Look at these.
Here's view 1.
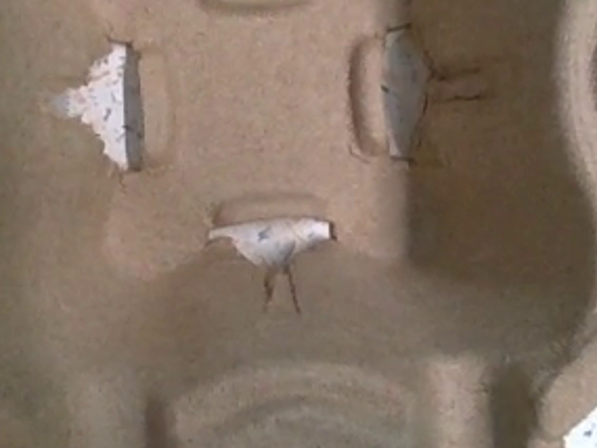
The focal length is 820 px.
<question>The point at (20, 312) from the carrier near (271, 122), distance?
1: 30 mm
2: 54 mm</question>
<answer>2</answer>
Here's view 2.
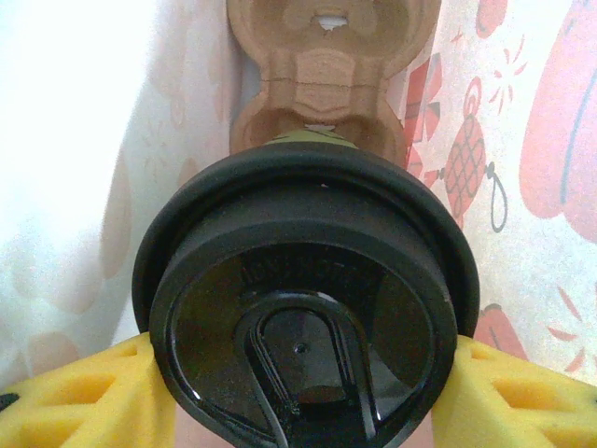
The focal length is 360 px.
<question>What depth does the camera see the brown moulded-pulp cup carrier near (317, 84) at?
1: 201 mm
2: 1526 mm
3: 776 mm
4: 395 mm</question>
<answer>1</answer>
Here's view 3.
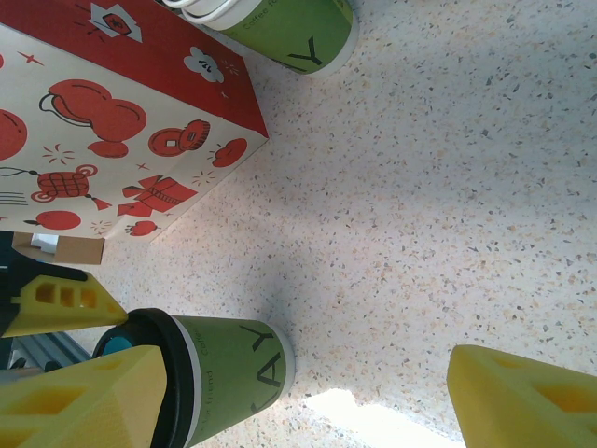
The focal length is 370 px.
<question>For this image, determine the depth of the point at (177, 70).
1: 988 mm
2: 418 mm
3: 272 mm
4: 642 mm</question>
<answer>3</answer>
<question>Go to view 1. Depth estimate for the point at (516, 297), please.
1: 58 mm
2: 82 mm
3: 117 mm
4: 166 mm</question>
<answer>3</answer>
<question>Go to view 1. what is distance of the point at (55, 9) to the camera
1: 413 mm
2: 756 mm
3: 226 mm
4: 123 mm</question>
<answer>4</answer>
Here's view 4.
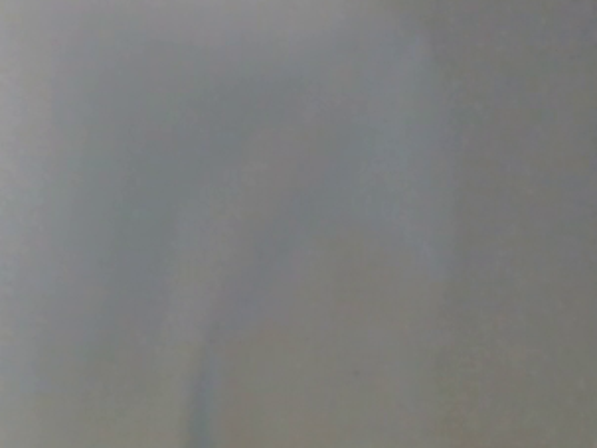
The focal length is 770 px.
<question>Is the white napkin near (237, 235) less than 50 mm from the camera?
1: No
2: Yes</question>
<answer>1</answer>
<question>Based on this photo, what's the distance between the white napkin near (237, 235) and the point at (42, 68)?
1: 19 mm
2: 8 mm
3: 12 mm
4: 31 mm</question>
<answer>4</answer>
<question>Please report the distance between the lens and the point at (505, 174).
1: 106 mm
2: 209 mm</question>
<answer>1</answer>
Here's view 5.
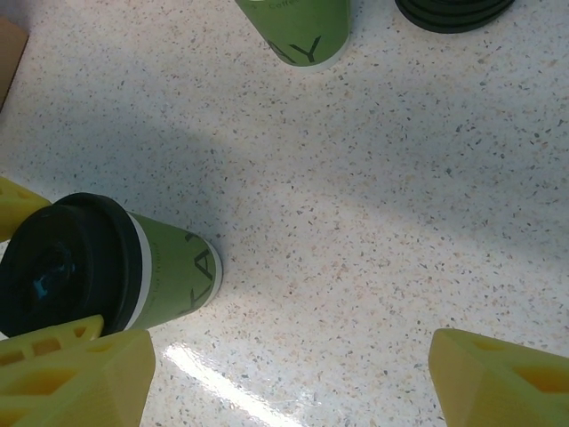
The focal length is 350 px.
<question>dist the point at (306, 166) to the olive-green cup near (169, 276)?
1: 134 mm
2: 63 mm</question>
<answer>1</answer>
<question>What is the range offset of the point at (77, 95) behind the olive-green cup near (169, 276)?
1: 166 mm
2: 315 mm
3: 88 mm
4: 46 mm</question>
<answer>1</answer>
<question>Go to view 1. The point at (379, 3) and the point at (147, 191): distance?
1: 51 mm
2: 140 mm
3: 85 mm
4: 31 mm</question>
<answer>1</answer>
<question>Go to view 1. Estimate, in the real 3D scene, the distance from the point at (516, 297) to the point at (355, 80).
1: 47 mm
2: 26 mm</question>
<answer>1</answer>
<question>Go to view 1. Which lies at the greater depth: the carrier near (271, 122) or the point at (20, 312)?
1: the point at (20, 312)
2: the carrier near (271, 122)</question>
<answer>2</answer>
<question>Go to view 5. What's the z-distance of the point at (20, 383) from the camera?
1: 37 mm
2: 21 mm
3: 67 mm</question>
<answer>3</answer>
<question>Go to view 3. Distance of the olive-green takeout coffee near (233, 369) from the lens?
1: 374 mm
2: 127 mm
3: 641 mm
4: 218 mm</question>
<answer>4</answer>
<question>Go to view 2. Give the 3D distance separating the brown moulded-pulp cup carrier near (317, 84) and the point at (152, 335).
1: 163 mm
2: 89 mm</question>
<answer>1</answer>
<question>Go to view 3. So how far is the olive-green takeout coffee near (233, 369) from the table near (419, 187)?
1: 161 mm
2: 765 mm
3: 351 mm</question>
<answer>1</answer>
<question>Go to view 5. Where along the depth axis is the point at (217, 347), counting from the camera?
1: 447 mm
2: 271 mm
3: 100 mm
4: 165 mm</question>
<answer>2</answer>
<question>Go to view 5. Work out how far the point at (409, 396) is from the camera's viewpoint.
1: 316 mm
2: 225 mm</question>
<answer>2</answer>
